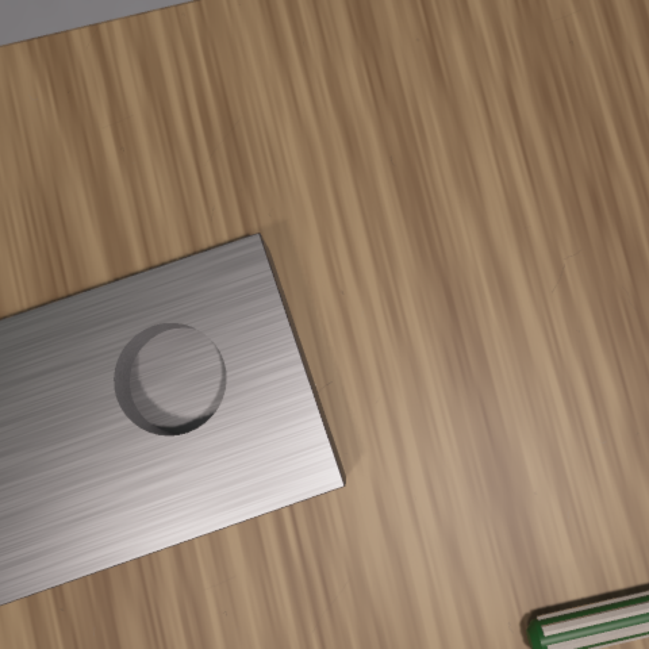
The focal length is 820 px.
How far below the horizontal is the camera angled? Around 84°
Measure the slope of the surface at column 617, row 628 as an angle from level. Around 7°
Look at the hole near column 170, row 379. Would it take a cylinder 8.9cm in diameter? No
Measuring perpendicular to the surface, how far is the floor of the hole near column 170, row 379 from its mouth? Around 2.2cm
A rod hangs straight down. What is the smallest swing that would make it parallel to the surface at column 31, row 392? Around 90°
